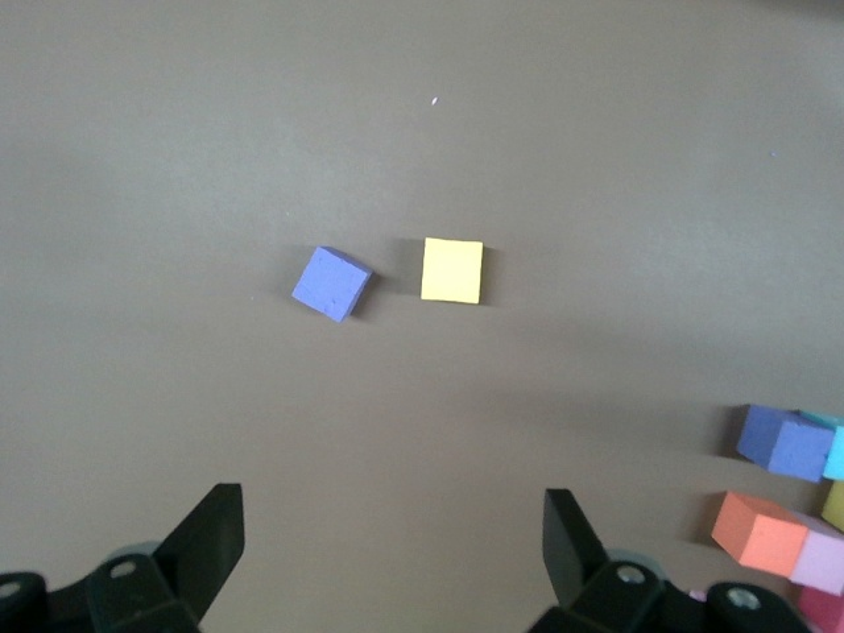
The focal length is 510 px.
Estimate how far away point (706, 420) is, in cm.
60.5
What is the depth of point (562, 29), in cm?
55.1
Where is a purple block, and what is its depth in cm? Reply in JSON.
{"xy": [781, 441], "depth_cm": 54.3}
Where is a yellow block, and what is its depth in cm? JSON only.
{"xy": [452, 260], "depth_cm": 52.9}
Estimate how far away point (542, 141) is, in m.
0.568
